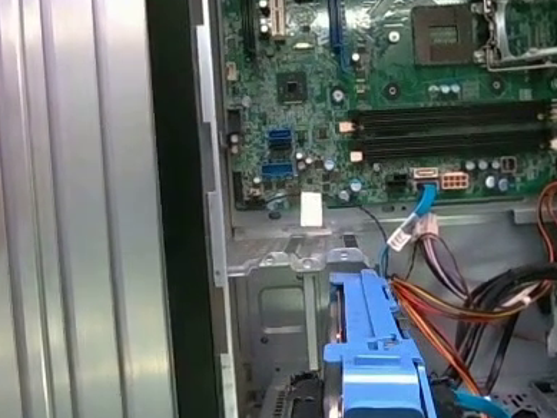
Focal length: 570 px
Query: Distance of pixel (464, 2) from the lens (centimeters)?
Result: around 38.9 centimeters
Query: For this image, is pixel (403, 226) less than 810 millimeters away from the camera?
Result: yes
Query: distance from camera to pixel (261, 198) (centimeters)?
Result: around 41.3 centimeters
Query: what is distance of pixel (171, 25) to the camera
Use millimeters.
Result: around 256 millimeters
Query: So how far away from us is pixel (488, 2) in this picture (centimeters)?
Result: around 38.4 centimeters
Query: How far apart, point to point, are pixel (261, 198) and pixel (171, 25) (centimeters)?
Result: around 17.7 centimeters
